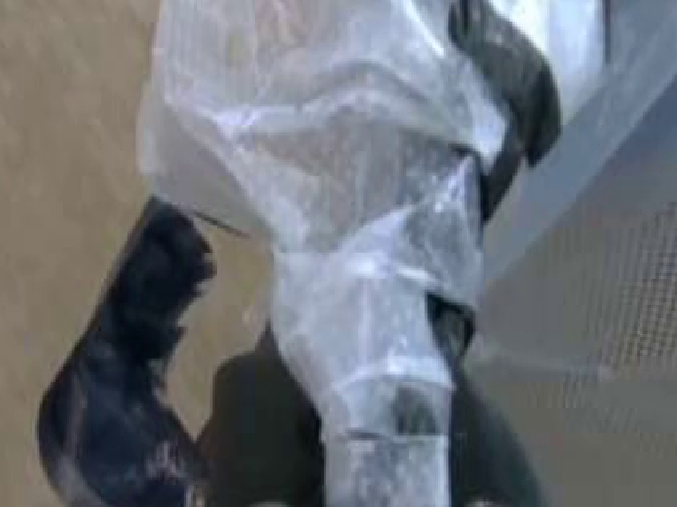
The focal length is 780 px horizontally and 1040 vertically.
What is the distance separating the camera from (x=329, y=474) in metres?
0.105

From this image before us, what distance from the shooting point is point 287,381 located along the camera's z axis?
0.120 m

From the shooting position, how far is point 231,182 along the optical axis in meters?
0.126

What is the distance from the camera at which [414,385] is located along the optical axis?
0.108m

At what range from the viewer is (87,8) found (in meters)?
0.543

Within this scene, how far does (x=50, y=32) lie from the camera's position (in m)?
0.526

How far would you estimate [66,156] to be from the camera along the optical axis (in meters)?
0.496

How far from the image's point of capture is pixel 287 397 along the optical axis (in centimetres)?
11.8

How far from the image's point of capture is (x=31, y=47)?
517mm
